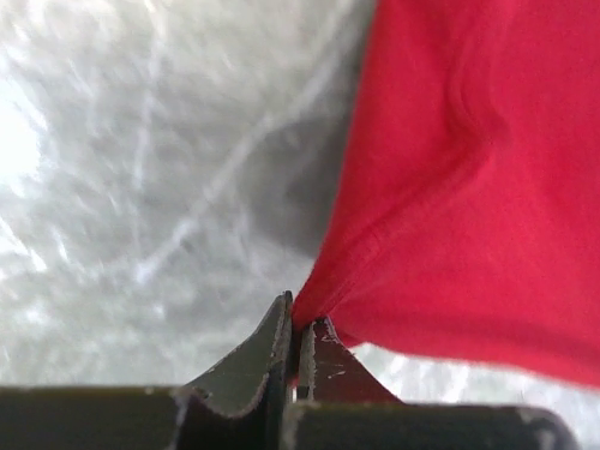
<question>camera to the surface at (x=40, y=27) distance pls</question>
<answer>0.196 m</answer>
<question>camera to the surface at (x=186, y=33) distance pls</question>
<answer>0.215 m</answer>
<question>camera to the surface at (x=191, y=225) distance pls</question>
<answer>0.250 m</answer>
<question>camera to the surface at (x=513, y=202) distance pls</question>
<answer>0.311 m</answer>
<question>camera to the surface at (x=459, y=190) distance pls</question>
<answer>0.284 m</answer>
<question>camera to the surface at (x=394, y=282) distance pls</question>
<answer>0.293 m</answer>
